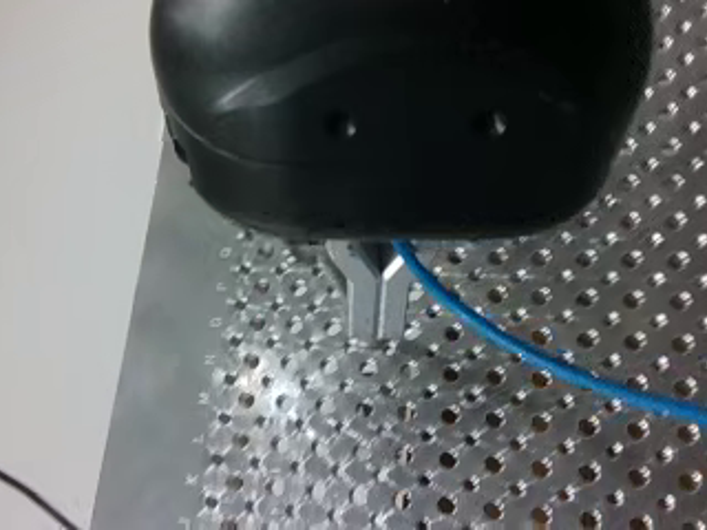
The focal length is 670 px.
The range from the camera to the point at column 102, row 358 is 35.6 centimeters.
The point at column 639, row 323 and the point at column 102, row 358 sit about 26.9 centimeters from each other.
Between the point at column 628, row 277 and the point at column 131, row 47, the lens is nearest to the point at column 628, row 277.
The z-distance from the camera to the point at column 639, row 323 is 31.0 centimeters.
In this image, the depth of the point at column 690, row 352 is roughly 30.4 centimeters.
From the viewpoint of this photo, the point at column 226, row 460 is 32.2 centimeters away.
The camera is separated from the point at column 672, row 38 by 35.8 centimeters.
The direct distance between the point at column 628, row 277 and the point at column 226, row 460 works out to 20.9 centimeters.
